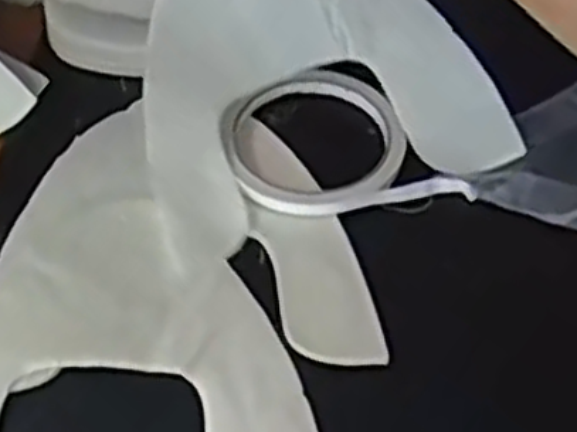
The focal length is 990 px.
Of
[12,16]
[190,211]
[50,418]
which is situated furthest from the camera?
[12,16]

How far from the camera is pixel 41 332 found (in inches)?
17.41

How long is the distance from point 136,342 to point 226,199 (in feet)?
0.276

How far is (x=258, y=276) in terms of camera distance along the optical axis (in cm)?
46.5

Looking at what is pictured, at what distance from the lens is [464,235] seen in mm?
475

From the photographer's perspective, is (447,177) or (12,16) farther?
(12,16)

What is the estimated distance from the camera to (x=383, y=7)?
498 mm

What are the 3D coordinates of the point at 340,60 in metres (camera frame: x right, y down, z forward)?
(0.026, -0.079, 0.507)

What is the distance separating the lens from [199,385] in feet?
1.421

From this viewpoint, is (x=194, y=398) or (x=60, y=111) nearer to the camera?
(x=194, y=398)

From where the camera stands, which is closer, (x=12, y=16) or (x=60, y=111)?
(x=60, y=111)

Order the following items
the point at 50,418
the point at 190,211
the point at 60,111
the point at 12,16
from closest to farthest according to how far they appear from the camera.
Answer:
the point at 50,418, the point at 190,211, the point at 60,111, the point at 12,16

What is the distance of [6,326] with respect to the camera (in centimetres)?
44.2

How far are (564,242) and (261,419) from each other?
166 millimetres

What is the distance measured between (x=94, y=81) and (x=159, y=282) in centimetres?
14.1

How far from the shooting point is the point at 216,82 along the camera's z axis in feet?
1.644

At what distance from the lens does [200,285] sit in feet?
1.513

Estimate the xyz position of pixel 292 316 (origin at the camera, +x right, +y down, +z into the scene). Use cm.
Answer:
(0.2, 4.5, 44.6)

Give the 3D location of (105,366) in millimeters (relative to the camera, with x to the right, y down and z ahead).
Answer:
(-81, 67, 437)

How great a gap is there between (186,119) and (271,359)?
133mm

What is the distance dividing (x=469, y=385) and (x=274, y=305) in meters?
0.093

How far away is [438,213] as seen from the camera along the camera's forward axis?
1.576 ft

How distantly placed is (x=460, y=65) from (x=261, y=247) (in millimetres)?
135
